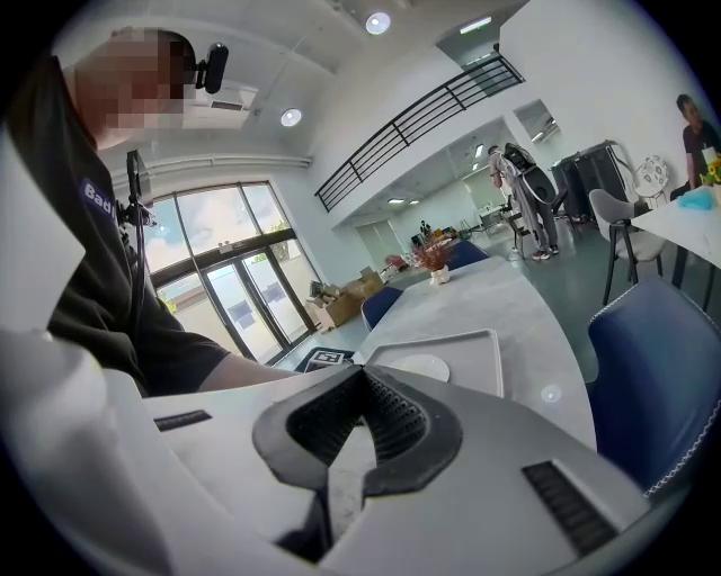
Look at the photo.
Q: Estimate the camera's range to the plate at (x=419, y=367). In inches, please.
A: 16.1 inches
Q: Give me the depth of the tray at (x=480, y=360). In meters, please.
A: 0.316 meters
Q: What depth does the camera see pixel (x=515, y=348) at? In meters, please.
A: 0.293 meters
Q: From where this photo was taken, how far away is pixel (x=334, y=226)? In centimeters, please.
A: 498.8 centimeters
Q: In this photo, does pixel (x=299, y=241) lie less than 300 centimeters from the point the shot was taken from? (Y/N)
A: N
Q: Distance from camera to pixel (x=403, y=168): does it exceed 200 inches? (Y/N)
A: N
